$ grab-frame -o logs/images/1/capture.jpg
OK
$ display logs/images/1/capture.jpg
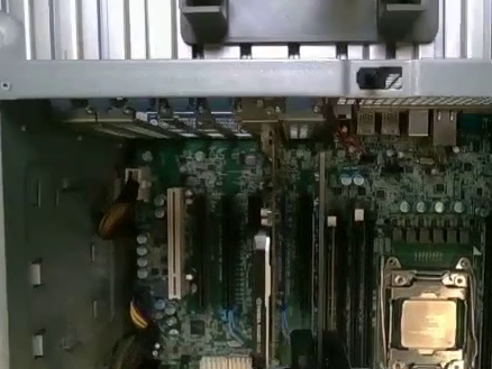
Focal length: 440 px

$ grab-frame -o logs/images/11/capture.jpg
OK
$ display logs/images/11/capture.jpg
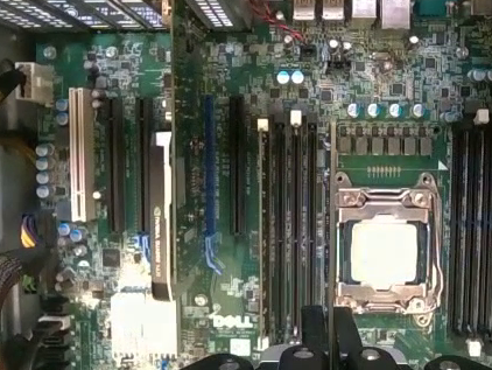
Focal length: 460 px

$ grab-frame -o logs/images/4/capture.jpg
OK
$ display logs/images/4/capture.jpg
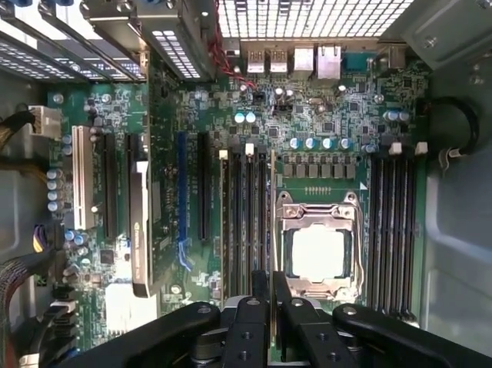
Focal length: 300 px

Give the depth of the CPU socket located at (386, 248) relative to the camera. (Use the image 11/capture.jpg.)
about 28.9 cm
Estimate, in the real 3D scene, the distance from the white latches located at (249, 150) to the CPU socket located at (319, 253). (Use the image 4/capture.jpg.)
about 10.3 cm
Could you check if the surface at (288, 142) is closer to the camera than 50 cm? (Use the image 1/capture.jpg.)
yes
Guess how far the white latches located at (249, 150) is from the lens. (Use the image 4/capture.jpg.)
about 23.6 cm
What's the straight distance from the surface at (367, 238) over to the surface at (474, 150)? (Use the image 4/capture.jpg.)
about 10.1 cm
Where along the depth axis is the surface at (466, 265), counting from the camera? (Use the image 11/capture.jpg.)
about 28.7 cm
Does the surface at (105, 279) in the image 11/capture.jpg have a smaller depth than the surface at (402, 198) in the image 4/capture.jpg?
no
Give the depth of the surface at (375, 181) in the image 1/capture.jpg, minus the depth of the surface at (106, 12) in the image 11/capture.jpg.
6.7 cm
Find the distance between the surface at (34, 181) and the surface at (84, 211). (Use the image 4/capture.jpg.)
about 5.0 cm
